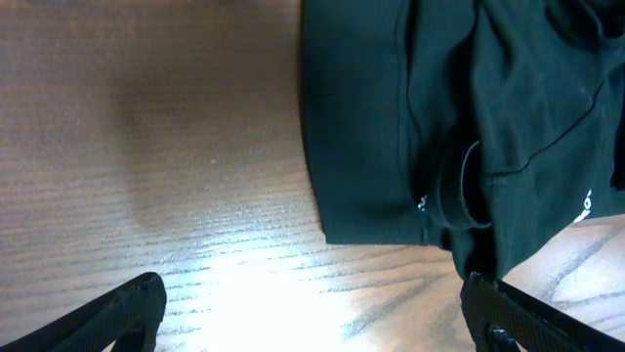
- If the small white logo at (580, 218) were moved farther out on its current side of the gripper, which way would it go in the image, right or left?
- Right.
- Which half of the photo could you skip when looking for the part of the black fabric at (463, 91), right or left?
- Left.
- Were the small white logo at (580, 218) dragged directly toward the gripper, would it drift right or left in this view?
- Left.
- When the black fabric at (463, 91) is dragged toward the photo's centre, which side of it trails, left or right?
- Right.
